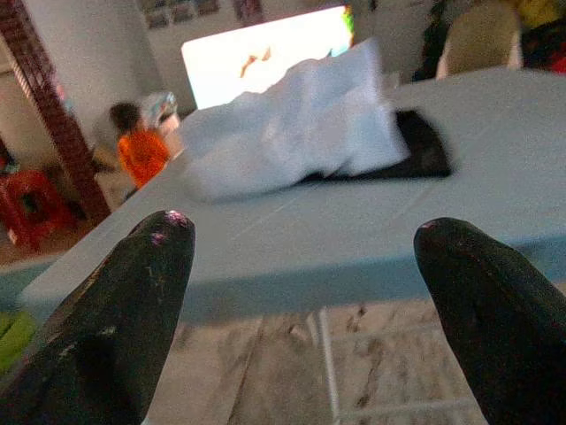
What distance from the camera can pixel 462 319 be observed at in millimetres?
80

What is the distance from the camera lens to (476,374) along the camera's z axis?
76mm

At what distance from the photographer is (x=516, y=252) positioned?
75 millimetres

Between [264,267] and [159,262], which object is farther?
[264,267]

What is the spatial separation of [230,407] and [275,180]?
880mm

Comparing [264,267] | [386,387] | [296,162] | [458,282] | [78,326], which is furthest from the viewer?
[386,387]

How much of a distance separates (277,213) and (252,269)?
79mm

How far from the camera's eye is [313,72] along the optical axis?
413 mm

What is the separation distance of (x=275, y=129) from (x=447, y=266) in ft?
1.072

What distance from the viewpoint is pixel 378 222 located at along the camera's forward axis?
0.281 m

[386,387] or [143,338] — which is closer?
[143,338]

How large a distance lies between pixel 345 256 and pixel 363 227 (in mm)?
39

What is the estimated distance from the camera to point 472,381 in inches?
3.05

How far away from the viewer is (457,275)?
80mm

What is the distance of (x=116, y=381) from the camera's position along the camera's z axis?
0.061 metres

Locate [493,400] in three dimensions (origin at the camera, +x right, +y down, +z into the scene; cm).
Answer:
(4.1, 3.7, 7.0)

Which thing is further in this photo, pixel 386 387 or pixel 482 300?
pixel 386 387

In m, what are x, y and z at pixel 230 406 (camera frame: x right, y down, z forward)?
(-0.159, 0.549, 1.008)

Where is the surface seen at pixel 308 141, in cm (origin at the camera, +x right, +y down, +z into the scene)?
(2.2, -7.2, 37.1)

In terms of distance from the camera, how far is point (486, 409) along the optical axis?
73mm

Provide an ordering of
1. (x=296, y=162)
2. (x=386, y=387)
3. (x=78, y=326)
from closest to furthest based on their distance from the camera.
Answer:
(x=78, y=326) → (x=296, y=162) → (x=386, y=387)

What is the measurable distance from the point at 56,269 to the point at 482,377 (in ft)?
1.164

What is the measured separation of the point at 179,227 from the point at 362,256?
0.177 meters
